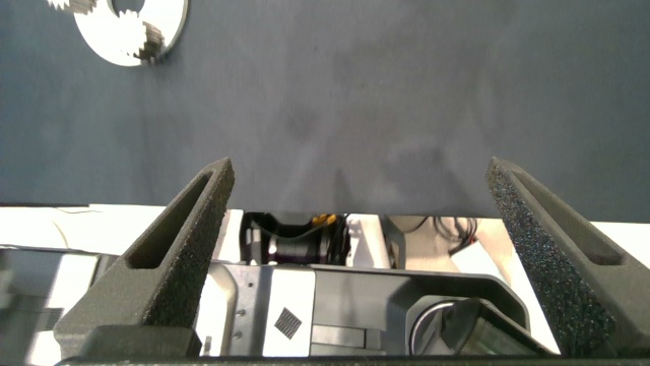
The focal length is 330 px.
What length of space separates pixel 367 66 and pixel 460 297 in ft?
0.82

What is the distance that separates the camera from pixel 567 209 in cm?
9.4

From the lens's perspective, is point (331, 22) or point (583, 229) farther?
point (331, 22)

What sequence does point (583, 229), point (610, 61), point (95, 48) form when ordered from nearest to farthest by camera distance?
point (583, 229) < point (610, 61) < point (95, 48)

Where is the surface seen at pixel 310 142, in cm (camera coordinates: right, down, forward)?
(-1.9, -4.0, 32.9)

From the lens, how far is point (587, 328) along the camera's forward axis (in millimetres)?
73

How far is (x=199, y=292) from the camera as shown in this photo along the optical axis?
0.10m

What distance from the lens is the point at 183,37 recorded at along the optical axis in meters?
0.34

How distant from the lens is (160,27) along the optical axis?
1.116ft

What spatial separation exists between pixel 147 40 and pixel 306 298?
0.32 meters

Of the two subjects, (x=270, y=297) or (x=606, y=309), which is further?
(x=270, y=297)

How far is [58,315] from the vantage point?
0.43 metres

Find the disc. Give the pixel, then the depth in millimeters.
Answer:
[100, 34], 351 millimeters

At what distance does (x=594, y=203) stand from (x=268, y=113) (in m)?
0.31

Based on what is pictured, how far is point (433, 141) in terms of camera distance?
0.30 meters

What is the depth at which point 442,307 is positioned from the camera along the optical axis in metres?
0.33

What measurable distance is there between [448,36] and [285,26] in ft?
0.50

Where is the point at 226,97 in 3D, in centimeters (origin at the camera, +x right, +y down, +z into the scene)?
(-10.7, -9.0, 34.2)
